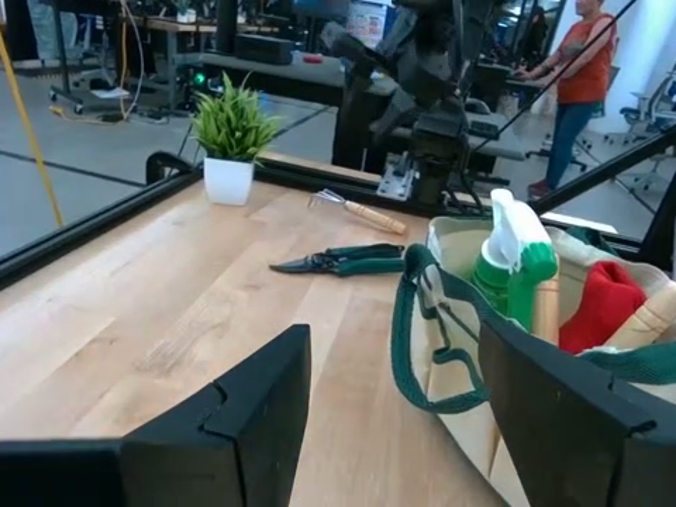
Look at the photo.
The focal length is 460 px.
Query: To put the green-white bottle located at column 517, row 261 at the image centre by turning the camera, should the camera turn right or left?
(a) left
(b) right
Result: (b)
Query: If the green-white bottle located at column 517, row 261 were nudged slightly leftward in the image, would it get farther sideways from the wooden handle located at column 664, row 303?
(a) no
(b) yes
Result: (b)
